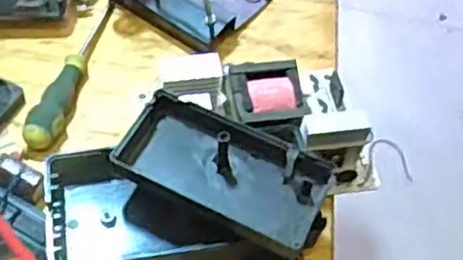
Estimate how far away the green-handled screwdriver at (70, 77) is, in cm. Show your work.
Edge pixels: (115, 6), (22, 137)
True size parallel to the image plane ≈ 12.4 cm
Size in the image = √((115 - 22)² + (137 - 6)²) = 161 px
Focal length ≈ 710 px
Depth = focal length × true size / size in the image = 710 × 12.4 / 161 = 54.7 cm
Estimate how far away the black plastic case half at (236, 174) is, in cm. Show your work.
Edge pixels: (129, 129), (317, 217)
True size parallel to the image plane ≈ 13.1 cm
Size in the image = √((317 - 129)² + (217 - 129)²) = 208 px
Depth = focal length × true size / size in the image = 710 × 13.1 / 208 = 44.7 cm
